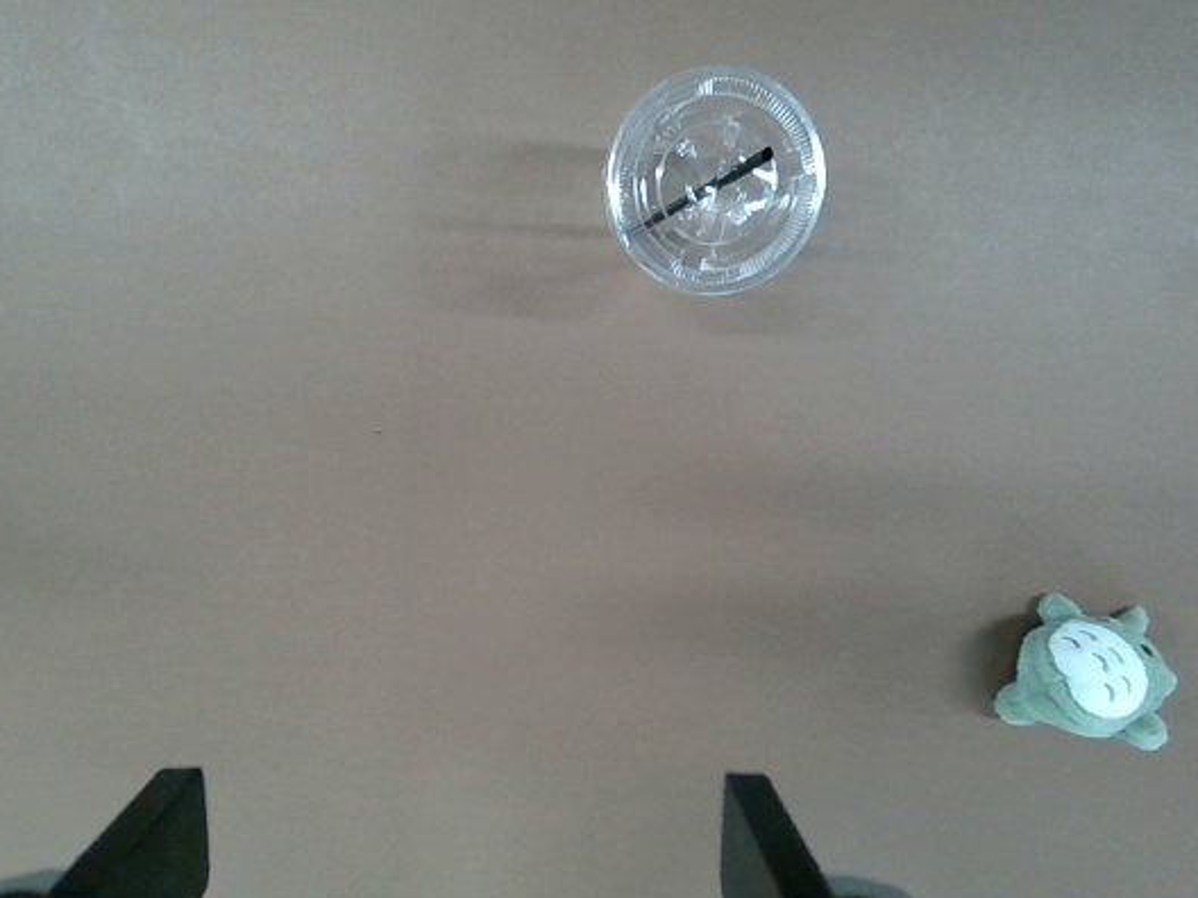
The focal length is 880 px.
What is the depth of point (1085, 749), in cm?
62.1
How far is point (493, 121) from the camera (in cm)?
51.6
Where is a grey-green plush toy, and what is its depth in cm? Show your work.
Position in the image: (1094, 676)
Opposite edges: (1020, 655), (1174, 684)
Size in the image = sqrt((1174 - 1020)^2 + (684 - 655)^2) = 157 px
Actual size: about 10.3 cm
Distance from the camera = focal length * actual size / size in the image = 880 * 10.3 / 157 = 57.7 cm
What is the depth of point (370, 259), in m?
0.53
